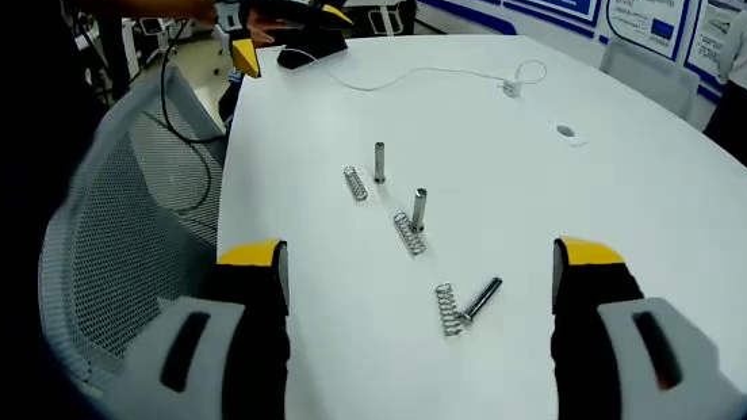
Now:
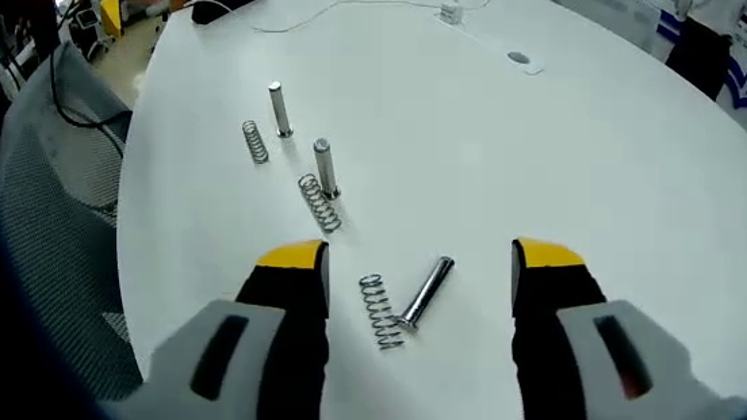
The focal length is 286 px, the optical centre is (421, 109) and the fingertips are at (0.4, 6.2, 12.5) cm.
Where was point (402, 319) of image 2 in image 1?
[464, 314]
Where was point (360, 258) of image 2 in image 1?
[438, 273]
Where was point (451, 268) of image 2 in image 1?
[500, 285]
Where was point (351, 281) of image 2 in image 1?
[430, 288]
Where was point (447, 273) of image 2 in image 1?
[496, 288]
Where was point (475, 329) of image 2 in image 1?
[513, 328]
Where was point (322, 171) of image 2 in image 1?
[416, 212]
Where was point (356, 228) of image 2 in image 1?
[435, 252]
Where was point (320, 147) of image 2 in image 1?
[418, 194]
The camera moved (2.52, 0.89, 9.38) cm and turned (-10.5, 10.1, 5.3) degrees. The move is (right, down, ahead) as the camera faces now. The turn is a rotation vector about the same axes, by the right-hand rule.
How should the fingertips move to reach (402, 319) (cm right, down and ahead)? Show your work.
Same point in image 1: (464, 314)
Lens distortion: too large to triangulate
Estimated depth ≈ 13.7 cm
Right of the camera ≈ -1.2 cm
Down from the camera ≈ 12.5 cm
Offset = (right, down, depth) - fingertips = (-1.2, 12.5, 13.7) - (0.4, 6.2, 12.5) = (-1.6, 6.3, 1.2) cm
Would closing now pinch that exact spot? no
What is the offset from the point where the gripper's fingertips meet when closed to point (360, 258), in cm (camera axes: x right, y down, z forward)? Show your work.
Same point in image 1: (438, 273)
Lens distortion: too large to triangulate
Estimated depth ≈ 17.8 cm
Right of the camera ≈ -4.3 cm
Down from the camera ≈ 10.4 cm
Offset = (right, down, depth) - fingertips = (-4.3, 10.4, 17.8) - (0.4, 6.2, 12.5) = (-4.7, 4.2, 5.3) cm
Would closing now pinch that exact spot? no
